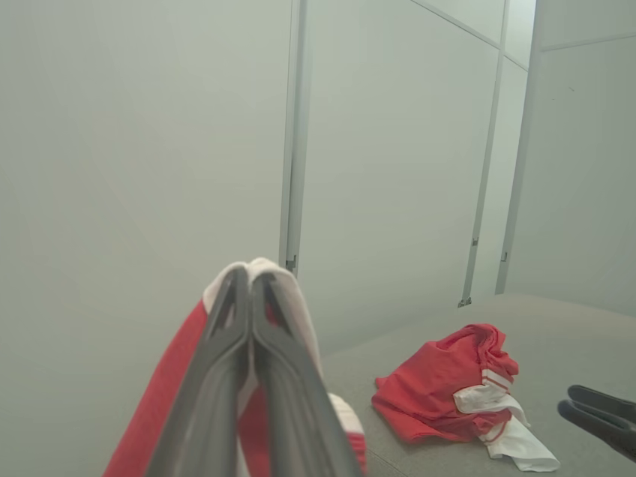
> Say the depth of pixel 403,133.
The depth is 4.0 ft.
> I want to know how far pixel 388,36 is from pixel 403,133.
It comes to 0.9 ft.
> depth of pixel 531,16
It's about 5.0 ft away.
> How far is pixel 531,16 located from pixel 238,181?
It comes to 4.6 ft.
